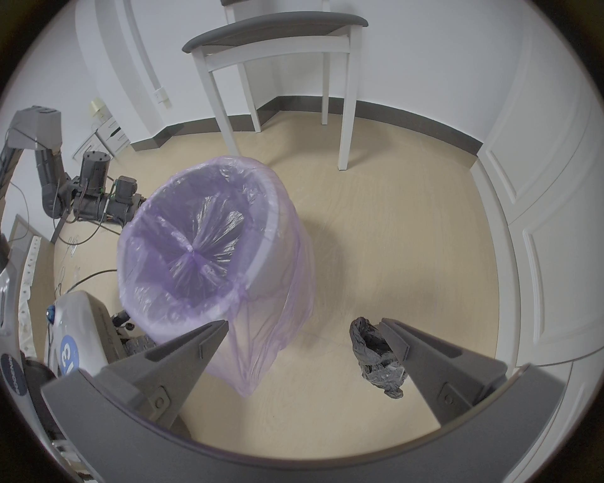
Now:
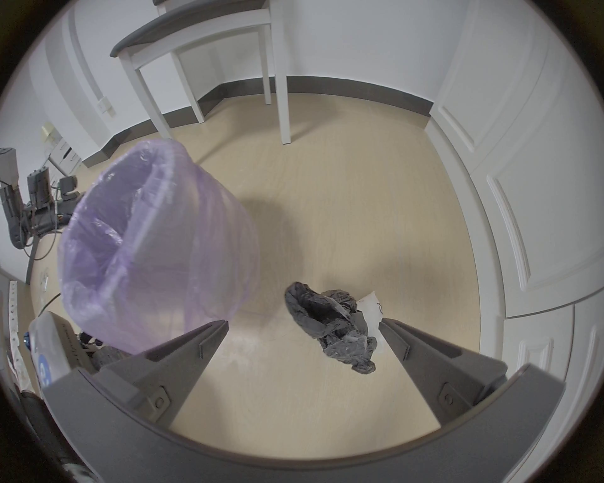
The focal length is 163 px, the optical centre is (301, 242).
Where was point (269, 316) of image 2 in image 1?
[312, 335]
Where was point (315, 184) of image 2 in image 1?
[367, 217]
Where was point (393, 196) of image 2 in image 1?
[437, 238]
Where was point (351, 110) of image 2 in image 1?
[403, 142]
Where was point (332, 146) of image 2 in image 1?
[385, 179]
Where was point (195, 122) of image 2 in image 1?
[252, 130]
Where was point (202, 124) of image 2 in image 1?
[259, 134]
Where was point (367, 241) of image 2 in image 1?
[409, 279]
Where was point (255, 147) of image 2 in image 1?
[312, 169]
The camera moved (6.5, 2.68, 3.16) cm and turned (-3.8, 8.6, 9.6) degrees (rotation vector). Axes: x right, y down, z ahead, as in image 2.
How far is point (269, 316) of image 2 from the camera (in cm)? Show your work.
Match in image 1: (312, 335)
Lens distortion: too large to triangulate
Depth by eye ≈ 28.8 cm
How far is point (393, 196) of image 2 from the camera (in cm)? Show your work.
Match in image 1: (437, 238)
Lens distortion: too large to triangulate
Depth by eye ≈ 38.9 cm
